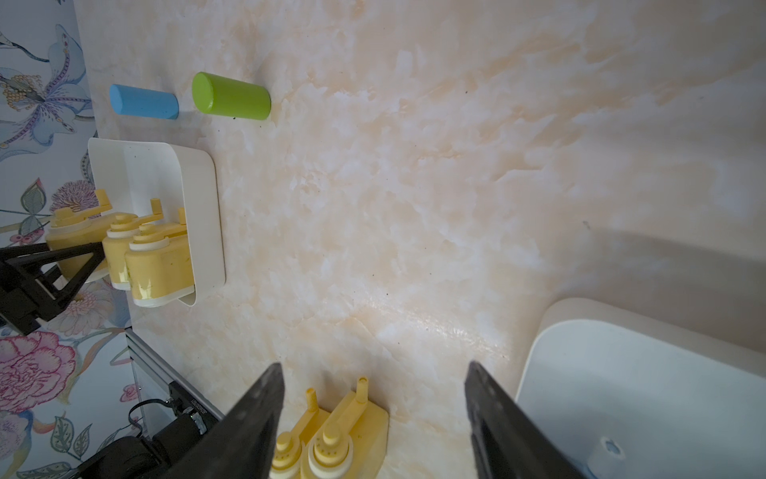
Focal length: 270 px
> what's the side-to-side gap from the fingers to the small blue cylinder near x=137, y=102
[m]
0.272 meters to the left
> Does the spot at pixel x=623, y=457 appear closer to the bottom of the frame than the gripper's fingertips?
yes
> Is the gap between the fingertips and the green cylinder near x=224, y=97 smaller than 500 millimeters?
yes
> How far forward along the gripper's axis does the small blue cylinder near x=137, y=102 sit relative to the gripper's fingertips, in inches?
10.5 inches
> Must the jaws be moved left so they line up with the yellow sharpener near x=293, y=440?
yes
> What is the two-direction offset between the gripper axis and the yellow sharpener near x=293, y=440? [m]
0.077 meters to the left, 0.189 meters down
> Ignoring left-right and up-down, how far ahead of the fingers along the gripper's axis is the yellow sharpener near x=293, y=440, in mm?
80 millimeters
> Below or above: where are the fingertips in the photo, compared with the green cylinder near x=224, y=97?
below
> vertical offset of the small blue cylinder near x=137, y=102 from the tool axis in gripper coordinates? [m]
0.074 meters up
